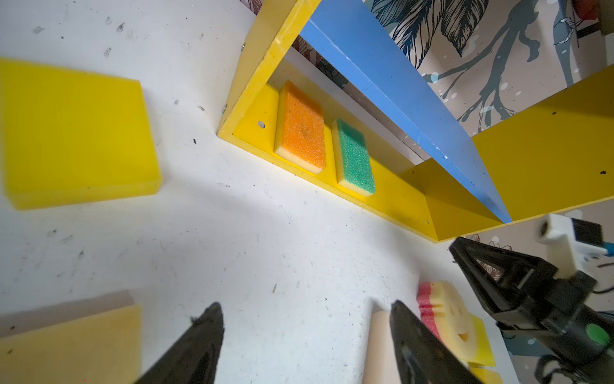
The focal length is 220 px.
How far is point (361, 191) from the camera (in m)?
0.339
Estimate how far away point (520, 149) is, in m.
0.424
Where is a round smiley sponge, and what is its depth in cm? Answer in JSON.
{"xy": [448, 318], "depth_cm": 32.9}
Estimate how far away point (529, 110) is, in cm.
42.9
